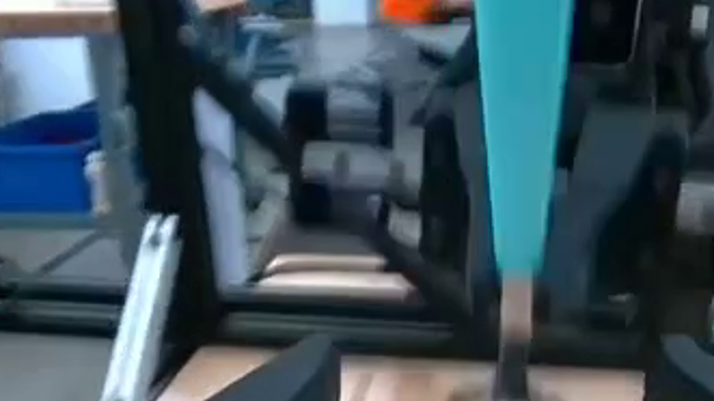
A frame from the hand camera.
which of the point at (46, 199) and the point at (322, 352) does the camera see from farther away the point at (46, 199)
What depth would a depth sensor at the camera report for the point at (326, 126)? 24.7 cm
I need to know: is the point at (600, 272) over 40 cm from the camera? no
